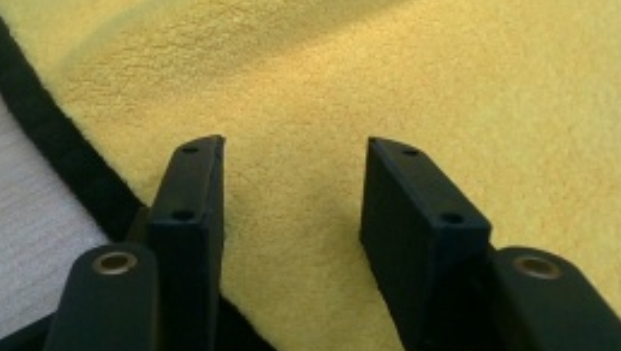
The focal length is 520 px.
**Pixel (533,37) and pixel (335,121): which one is nearer to the camera?**
pixel (335,121)

**For the log: distance between pixel (241,18) and pixel (499,135) in centimeters? Just the number.**
7.3

**What distance is pixel (499,135) from the camera at in centimeters? Just the number.**
13.9

**quick q: pixel (318,92) under 33 centimetres from the cam? Return a boolean.**
true

